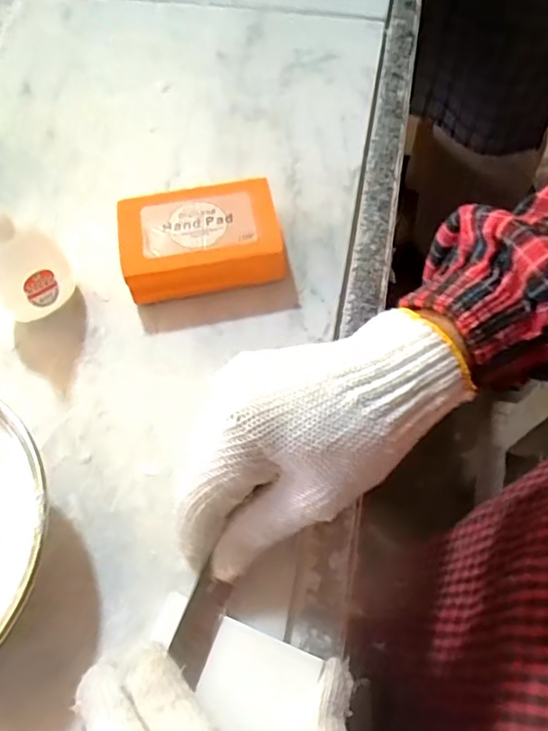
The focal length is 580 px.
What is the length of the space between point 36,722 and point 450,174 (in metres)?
1.187

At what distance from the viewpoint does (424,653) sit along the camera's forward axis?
0.437 meters

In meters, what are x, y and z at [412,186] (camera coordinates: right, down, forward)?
(0.300, -0.386, 1.258)

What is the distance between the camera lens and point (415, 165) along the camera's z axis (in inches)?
47.89

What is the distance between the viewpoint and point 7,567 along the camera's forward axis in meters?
0.244

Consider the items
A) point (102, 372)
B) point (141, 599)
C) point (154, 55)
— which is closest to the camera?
point (141, 599)

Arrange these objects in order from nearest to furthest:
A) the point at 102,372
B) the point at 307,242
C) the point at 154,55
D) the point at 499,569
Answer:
the point at 102,372, the point at 307,242, the point at 499,569, the point at 154,55

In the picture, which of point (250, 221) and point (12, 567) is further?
point (250, 221)

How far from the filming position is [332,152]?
0.405 metres

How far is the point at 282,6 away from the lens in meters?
0.491

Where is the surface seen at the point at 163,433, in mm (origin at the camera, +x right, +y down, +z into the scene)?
(-59, 37, 311)

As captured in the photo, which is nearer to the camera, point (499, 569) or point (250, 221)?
point (250, 221)

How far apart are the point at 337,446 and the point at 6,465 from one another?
6.03 inches

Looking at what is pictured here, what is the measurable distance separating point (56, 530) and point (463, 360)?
211 mm

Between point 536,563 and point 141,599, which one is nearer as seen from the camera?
point 141,599

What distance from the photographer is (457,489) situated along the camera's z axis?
3.861 ft

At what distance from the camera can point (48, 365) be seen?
1.103 feet

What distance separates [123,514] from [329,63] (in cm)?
36.3

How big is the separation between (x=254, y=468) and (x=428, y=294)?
0.111m

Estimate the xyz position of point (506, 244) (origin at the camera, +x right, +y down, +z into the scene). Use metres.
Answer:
(0.100, -0.052, 0.251)

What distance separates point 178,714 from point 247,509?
82 mm

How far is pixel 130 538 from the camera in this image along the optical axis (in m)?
0.288

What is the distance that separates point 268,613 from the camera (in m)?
0.272
